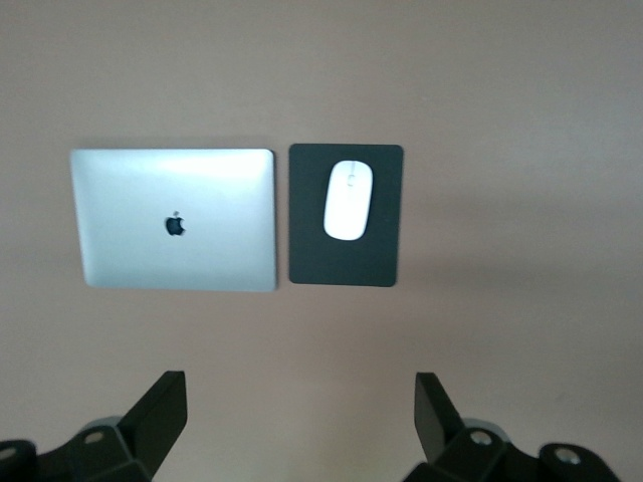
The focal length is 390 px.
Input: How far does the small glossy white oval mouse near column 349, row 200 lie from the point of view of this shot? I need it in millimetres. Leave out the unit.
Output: 549
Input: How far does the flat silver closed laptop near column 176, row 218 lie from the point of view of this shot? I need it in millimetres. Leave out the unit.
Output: 580
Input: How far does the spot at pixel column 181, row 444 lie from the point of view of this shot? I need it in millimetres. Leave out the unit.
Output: 666
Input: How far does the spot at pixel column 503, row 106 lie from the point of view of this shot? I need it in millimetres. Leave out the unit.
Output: 530
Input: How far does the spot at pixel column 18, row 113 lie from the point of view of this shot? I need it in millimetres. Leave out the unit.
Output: 569
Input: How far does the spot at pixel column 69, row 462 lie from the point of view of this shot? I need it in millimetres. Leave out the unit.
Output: 96
